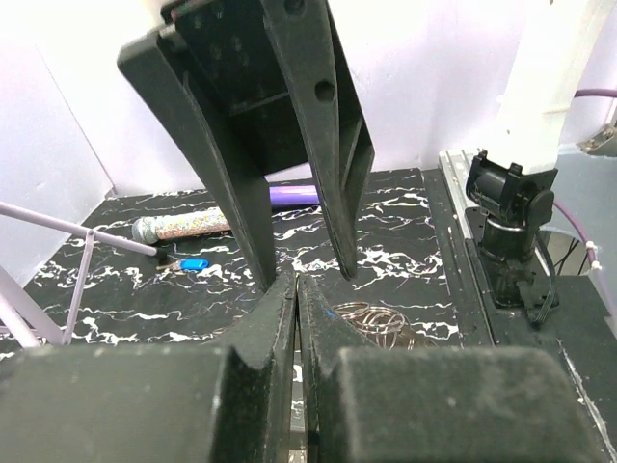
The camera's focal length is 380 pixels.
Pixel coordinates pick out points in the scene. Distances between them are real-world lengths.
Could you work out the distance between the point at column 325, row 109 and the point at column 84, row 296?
About 60.2 centimetres.
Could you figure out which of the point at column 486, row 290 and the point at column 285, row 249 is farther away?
The point at column 285, row 249.
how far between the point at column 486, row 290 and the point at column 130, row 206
About 70.9 centimetres.
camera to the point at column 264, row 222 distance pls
About 20.1 centimetres.
